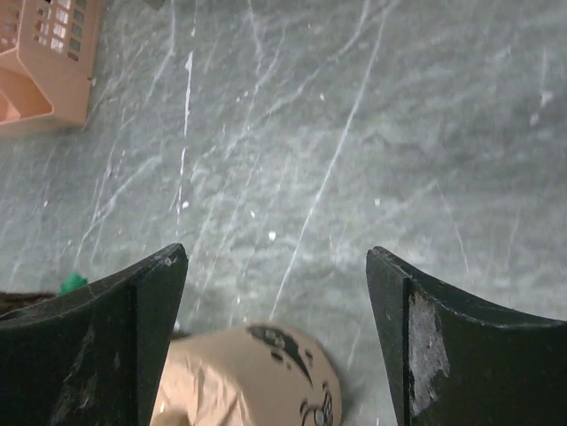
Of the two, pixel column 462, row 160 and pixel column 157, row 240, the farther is pixel column 157, row 240.
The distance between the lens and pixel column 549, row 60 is 233 millimeters.
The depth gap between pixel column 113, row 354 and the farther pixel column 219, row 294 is 242 millimeters.
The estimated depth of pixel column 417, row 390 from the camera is 92 millimeters.
